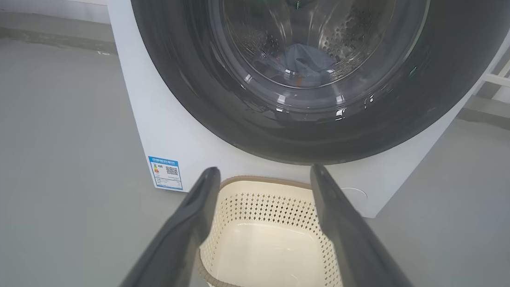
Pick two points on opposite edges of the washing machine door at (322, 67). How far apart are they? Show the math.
True size: about 45.6 cm
Edges: (155, 67), (485, 67)
Size in the image = 485 - 155 = 330 px
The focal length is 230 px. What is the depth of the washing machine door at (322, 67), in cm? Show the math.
Depth = focal length * true size / size in the image = 230 * 45.6 / 330 = 31.8 cm
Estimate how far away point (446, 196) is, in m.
0.723
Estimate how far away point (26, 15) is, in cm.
101.8
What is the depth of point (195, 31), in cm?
32.1
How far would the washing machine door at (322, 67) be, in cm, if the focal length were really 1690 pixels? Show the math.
Depth = focal length * true size / size in the image = 1690 * 45.6 / 330 = 233.5 cm
